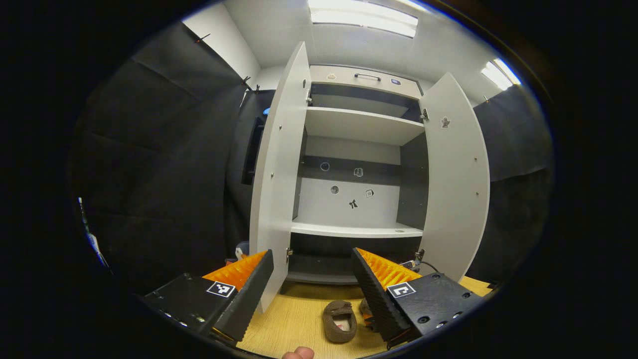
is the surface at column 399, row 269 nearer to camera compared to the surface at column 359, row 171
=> Yes
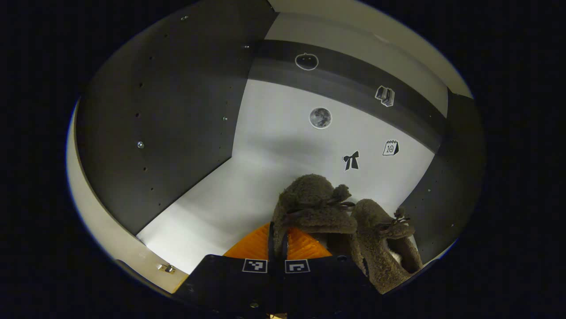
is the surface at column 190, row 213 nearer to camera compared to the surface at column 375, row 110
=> Yes
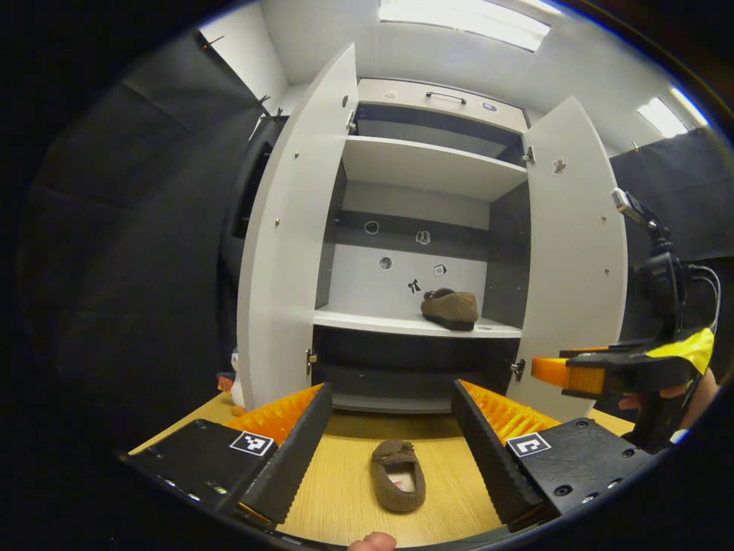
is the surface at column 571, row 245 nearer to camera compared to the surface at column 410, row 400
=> Yes
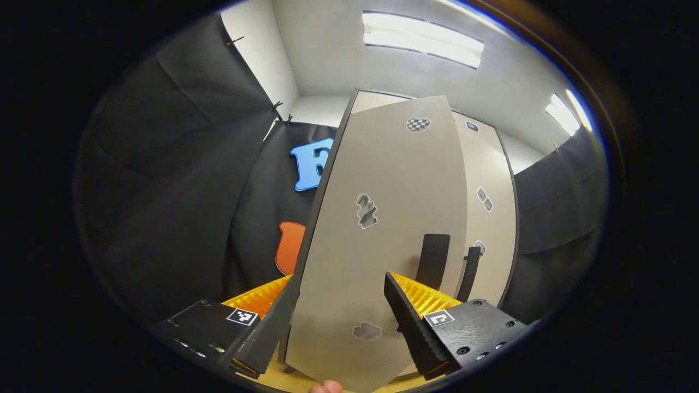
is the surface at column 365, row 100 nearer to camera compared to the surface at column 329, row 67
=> Yes
